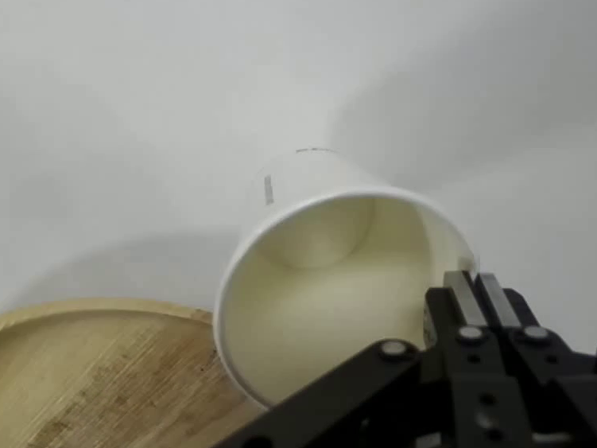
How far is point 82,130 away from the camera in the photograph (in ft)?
0.814

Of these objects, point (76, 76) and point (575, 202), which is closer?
point (76, 76)

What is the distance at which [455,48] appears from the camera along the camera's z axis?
0.767ft

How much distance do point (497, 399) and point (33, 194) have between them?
0.758ft

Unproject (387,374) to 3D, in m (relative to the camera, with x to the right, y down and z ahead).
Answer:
(0.018, 0.030, 0.108)

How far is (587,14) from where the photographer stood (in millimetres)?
228

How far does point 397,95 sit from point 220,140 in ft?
0.267

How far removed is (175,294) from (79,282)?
4.5cm

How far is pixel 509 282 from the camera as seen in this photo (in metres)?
0.284

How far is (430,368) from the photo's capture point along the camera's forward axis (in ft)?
0.381

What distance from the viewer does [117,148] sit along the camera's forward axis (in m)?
0.251

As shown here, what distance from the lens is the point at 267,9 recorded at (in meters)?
0.228

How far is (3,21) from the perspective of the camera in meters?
0.230

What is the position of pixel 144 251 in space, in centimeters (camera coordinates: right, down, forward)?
(-7.3, 1.3, 27.3)

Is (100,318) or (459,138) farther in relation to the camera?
(100,318)

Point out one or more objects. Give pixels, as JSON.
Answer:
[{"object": "cup", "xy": [328, 307]}]

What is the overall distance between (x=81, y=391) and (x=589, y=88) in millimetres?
299

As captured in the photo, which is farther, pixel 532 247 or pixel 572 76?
pixel 532 247
